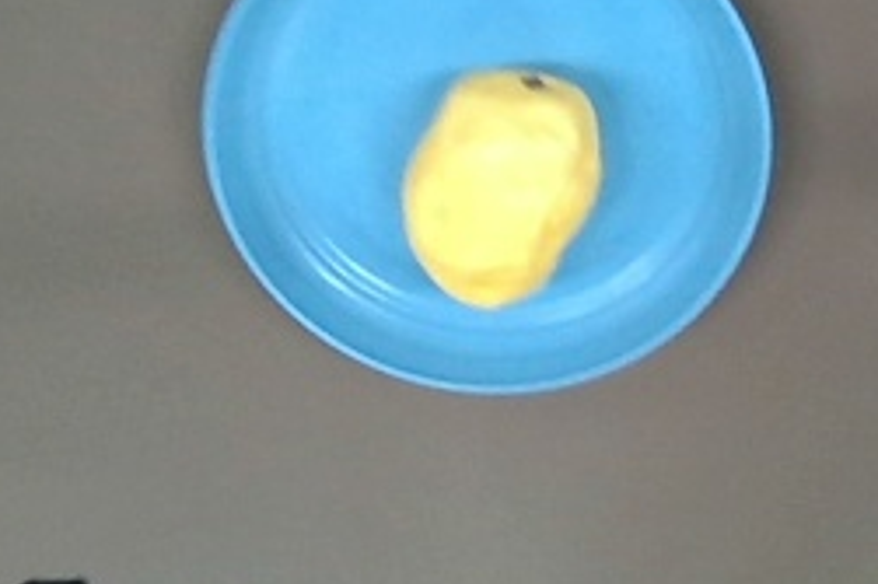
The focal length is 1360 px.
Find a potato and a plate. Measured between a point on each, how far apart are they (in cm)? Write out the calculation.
Potato: at (505, 190), depth ≈ 45.8 cm
Plate: at (306, 124), depth ≈ 48.7 cm
Offset in the image plane ≈ 7.7 cm
Depth offset = 48.7 − 45.8 = 2.9 cm
Total distance = √(offset in the image plane² + depth offset²) = √(7.7² + 2.9²) = 8.2 cm
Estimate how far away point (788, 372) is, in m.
0.529
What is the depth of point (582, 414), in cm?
53.8
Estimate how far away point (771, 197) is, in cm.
50.1
